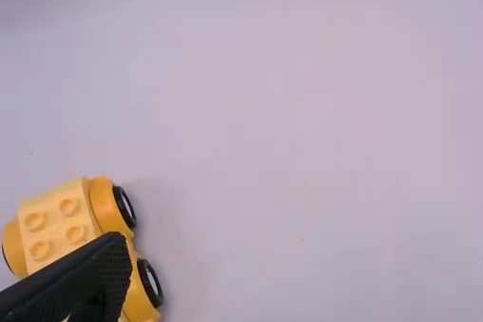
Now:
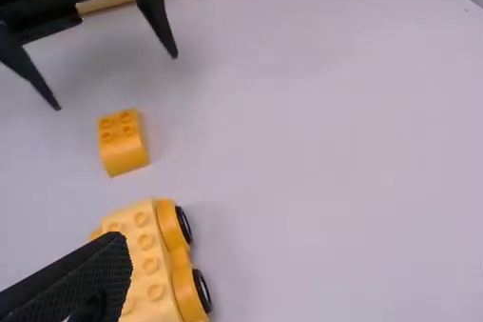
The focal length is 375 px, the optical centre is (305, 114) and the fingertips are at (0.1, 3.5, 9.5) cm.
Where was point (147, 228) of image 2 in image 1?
[78, 217]
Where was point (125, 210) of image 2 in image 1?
[49, 197]
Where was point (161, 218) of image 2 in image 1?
[95, 204]
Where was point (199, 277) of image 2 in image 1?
[145, 268]
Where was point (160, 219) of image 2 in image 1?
[94, 205]
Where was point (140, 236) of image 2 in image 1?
[69, 228]
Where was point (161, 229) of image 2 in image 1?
[96, 217]
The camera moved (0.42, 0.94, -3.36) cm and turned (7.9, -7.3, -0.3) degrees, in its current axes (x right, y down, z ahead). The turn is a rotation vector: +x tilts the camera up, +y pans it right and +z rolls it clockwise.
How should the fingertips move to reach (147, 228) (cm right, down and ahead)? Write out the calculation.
In image 1: (78, 217)
Lens distortion: small
Without the rotation = (78, 217) rotated by (-7.9, 7.3, 0.3) degrees = (130, 265)
Shift in y = 265 - 228 = 37 px
Pixels from centre = 265 - 114 = 151 px
Depth = (focal length × move down - pixels from centre × move ahead) / shift = (375 × 0.94 - 151 × (-3.36)) / 37 = (352.5 - (-507.36)) / 37 = 859.86 / 37 = 23.2 cm
Right of the camera = (x - centre x) × depth / focal length = (147 - 305) × 23.2 / 375 = -9.8 cm
Down from the camera = (y - centre y) × depth / focal length = (228 - 114) × 23.2 / 375 = 7.1 cm
Offset = (right, down, depth) - fingertips = (-9.8, 7.1, 23.2) - (0.1, 3.5, 9.5) = (-9.9, 3.6, 13.7) cm
Between the fingers? no
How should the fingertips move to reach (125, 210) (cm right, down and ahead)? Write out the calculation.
In image 1: (49, 197)
Lens distortion: small
Without the rotation = (49, 197) rotated by (-7.9, 7.3, 0.3) degrees = (105, 244)
Shift in y = 244 - 210 = 34 px
Pixels from centre = 244 - 114 = 130 px
Depth = (focal length × move down - pixels from centre × move ahead) / shift = (375 × 0.94 - 130 × (-3.36)) / 34 = (352.5 - (-436.8)) / 34 = 789.3 / 34 = 23.2 cm
Right of the camera = (x - centre x) × depth / focal length = (125 - 305) × 23.2 / 375 = -11.1 cm
Down from the camera = (y - centre y) × depth / focal length = (210 - 114) × 23.2 / 375 = 5.9 cm
Offset = (right, down, depth) - fingertips = (-11.1, 5.9, 23.2) - (0.1, 3.5, 9.5) = (-11.2, 2.4, 13.7) cm
Between the fingers? no
